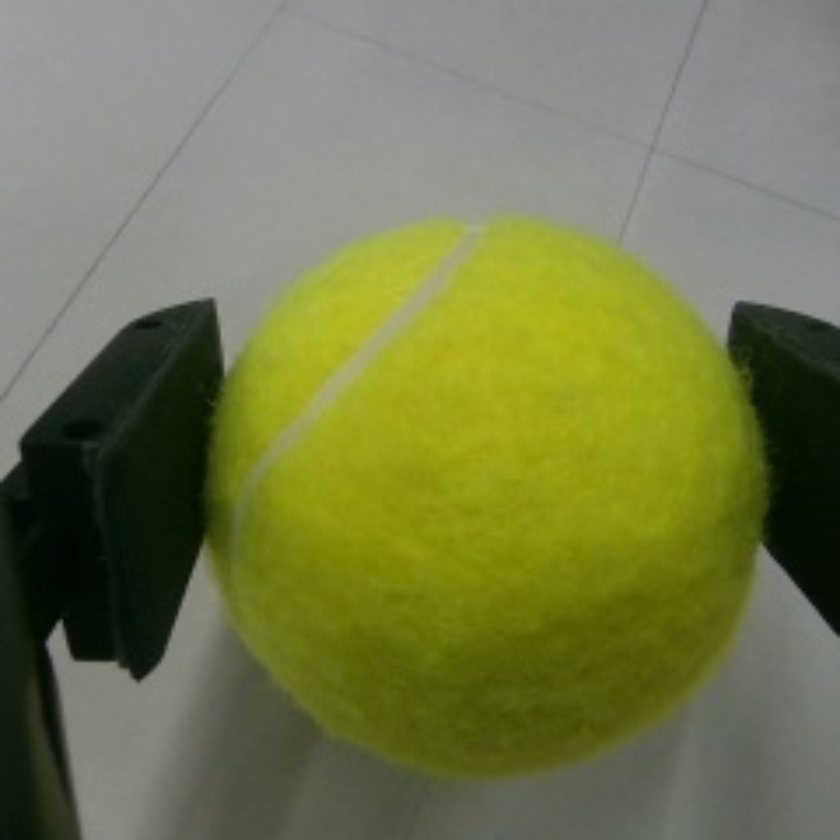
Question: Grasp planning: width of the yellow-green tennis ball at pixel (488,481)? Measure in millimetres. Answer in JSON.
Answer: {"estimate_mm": 67}

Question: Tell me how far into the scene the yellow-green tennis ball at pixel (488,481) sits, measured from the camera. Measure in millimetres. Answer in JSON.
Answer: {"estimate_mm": 77}

